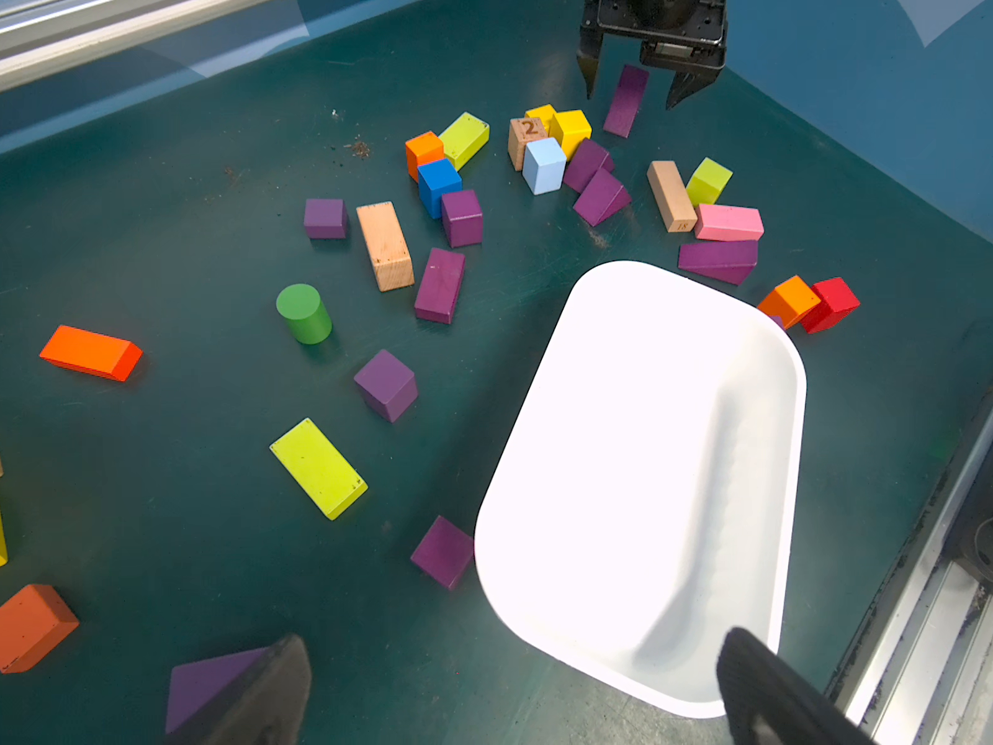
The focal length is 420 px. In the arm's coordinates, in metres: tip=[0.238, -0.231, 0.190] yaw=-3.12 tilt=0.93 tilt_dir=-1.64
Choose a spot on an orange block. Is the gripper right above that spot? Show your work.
Orange block: at (90, 352)
Going straight down, the gripper lands at: (480, 628)
Error right in the picture: about -0.266 m
Error up in the picture: about 0.158 m
Picture right, in the arm's axes = (cos(yaw), sin(yaw)) = (cos(-3.12), sin(-3.12)) = (-1.000, -0.022)
Picture up, in the arm's axes = (-sin(yaw), cos(yaw)) = (0.022, -1.000)
Move = error right * picture right + error up * picture up = -0.266 * (-1.000, -0.022) + 0.158 * (0.022, -1.000) = (0.269, -0.152) m
Goal = tip + move = (0.238, -0.231) + (0.269, -0.152) = (0.507, -0.383) m
Distance to move = sqrt(0.269^2 + (-0.152)^2) = 0.309 m
Lined up (within 0.02 m)? 0.309 >= 0.02, so no
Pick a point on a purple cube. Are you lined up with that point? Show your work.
Purple cube: at (442, 554)
Going straight down, the gripper lands at: (480, 628)
Error right in the picture: about -0.024 m
Error up in the picture: about 0.037 m
Picture right, in the arm's axes = (cos(yaw), sin(yaw)) = (cos(-3.12), sin(-3.12)) = (-1.000, -0.022)
Picture up, in the arm's axes = (-sin(yaw), cos(yaw)) = (0.022, -1.000)
Move = error right * picture right + error up * picture up = -0.024 * (-1.000, -0.022) + 0.037 * (0.022, -1.000) = (0.025, -0.036) m
Goal = tip + move = (0.238, -0.231) + (0.025, -0.036) = (0.263, -0.267) m
Distance to move = sqrt(0.025^2 + (-0.036)^2) = 0.044 m
Lined up (within 0.02 m)? 0.044 >= 0.02, so no
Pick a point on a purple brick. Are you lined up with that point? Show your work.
Purple brick: at (438, 293)
Going straight down, the gripper lands at: (480, 628)
Error right in the picture: about -0.039 m
Error up in the picture: about 0.219 m
Picture right, in the arm's axes = (cos(yaw), sin(yaw)) = (cos(-3.12), sin(-3.12)) = (-1.000, -0.022)
Picture up, in the arm's axes = (-sin(yaw), cos(yaw)) = (0.022, -1.000)
Move = error right * picture right + error up * picture up = -0.039 * (-1.000, -0.022) + 0.219 * (0.022, -1.000) = (0.044, -0.218) m
Goal = tip + move = (0.238, -0.231) + (0.044, -0.218) = (0.282, -0.449) m
Distance to move = sqrt(0.044^2 + (-0.218)^2) = 0.222 m
Lined up (within 0.02 m)? 0.222 >= 0.02, so no
